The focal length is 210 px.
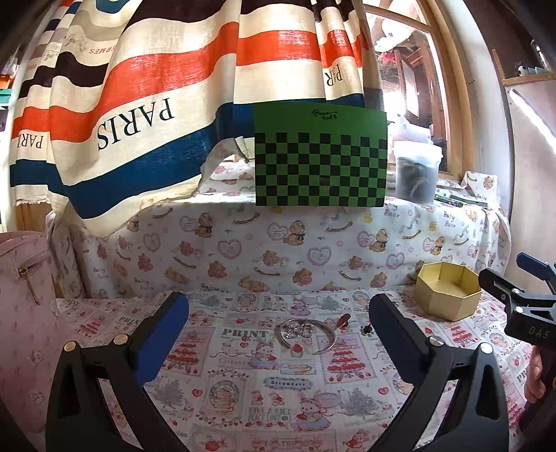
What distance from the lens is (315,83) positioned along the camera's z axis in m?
0.311

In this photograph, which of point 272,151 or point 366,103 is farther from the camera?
point 366,103

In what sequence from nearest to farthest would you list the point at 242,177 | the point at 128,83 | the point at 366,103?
the point at 128,83 → the point at 366,103 → the point at 242,177

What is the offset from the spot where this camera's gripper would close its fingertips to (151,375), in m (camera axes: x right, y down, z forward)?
(-0.048, 0.020, -0.073)

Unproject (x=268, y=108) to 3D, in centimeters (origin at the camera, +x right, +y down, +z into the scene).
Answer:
(-0.9, -14.8, 22.5)

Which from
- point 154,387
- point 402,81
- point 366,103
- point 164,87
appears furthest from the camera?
point 402,81

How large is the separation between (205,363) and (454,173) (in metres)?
0.671

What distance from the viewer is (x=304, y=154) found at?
0.801 feet

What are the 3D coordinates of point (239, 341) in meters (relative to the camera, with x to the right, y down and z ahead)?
(-0.042, 0.124, 0.218)

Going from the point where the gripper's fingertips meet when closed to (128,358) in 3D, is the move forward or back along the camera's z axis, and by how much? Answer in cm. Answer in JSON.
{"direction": "back", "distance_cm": 7.9}

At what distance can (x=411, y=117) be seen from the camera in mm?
841

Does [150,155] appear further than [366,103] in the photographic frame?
No

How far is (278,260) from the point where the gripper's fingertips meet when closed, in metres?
0.182

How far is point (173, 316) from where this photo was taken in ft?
0.282

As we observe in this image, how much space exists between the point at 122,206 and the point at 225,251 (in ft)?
0.587

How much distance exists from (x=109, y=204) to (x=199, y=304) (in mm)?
203

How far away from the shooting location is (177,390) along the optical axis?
14.5 cm

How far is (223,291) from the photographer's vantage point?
1.077 feet

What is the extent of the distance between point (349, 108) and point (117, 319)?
1.438ft

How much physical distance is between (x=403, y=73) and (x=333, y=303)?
3.960 ft

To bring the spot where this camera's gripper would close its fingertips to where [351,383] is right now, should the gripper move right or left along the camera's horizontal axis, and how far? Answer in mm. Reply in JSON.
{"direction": "right", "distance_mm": 72}

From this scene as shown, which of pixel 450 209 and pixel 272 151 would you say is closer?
pixel 272 151

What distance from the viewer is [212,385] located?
15.8 centimetres

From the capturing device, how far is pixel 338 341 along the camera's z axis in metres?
0.218

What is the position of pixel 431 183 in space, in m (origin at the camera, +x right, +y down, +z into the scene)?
(0.264, -0.083, 0.288)

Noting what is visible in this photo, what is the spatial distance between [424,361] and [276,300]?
257 millimetres

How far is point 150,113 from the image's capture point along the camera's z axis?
0.218m
